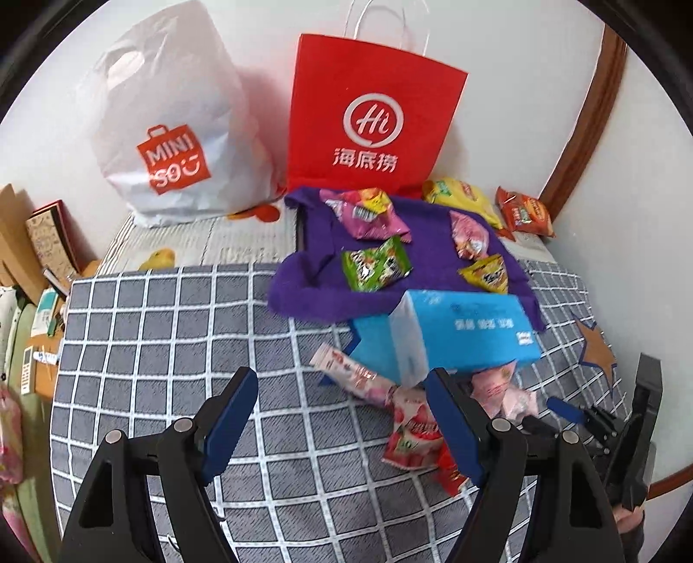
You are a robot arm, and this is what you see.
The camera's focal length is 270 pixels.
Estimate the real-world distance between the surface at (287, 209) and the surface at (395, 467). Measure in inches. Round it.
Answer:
Approximately 15 inches.
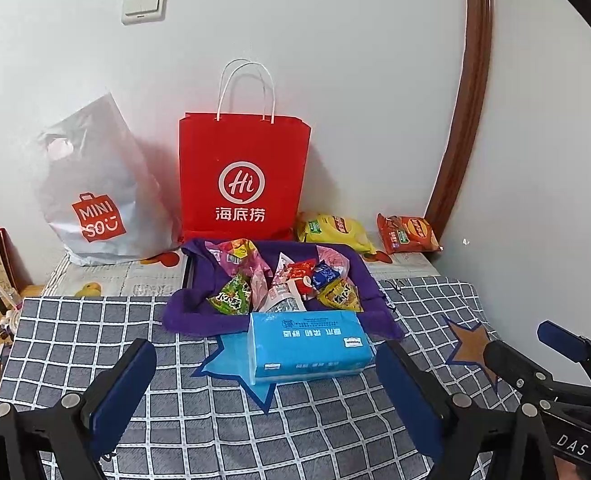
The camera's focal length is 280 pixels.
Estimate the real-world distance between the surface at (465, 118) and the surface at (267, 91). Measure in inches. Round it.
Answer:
Approximately 21 inches.
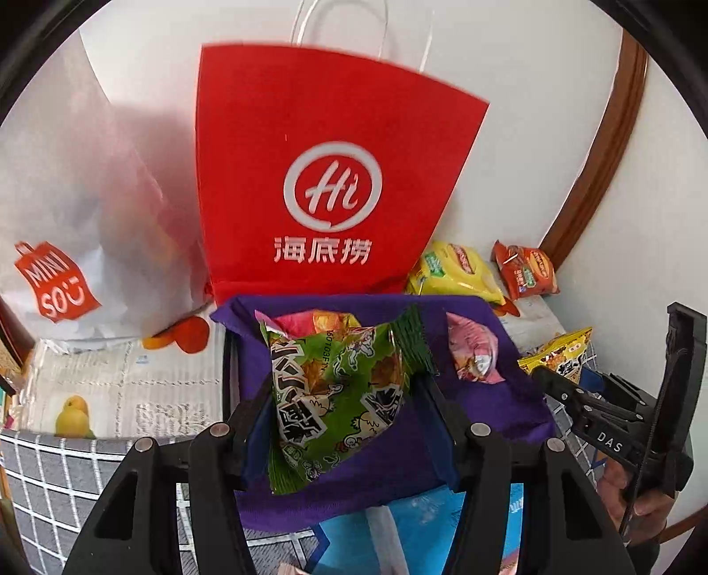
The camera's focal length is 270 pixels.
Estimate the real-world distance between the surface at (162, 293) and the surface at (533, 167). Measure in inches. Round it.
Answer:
Approximately 23 inches.
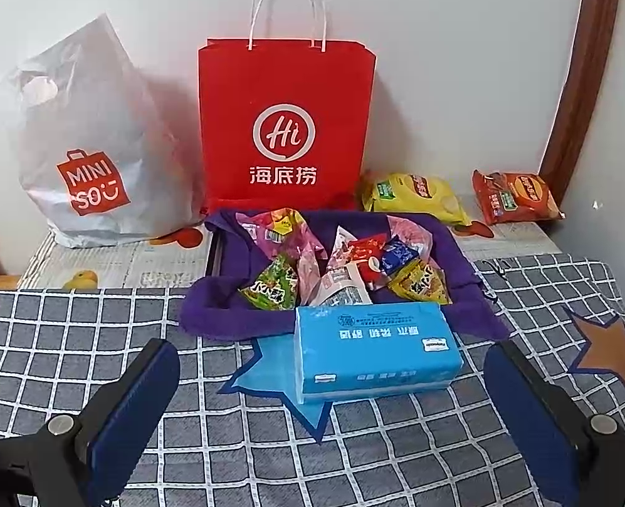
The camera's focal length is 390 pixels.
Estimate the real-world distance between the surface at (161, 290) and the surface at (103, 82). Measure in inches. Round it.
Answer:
Approximately 10 inches.
